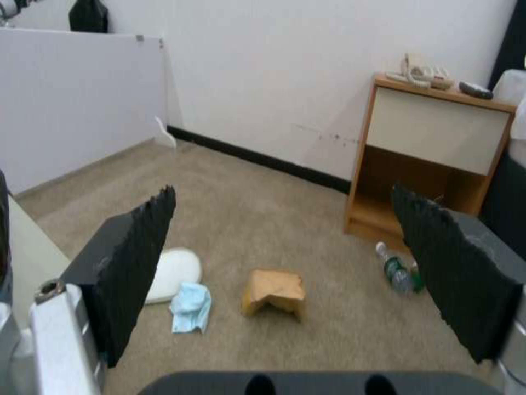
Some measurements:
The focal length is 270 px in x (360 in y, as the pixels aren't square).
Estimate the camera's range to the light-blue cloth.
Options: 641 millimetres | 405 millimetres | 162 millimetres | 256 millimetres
641 millimetres

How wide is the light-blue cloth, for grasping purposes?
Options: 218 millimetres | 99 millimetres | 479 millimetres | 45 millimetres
99 millimetres

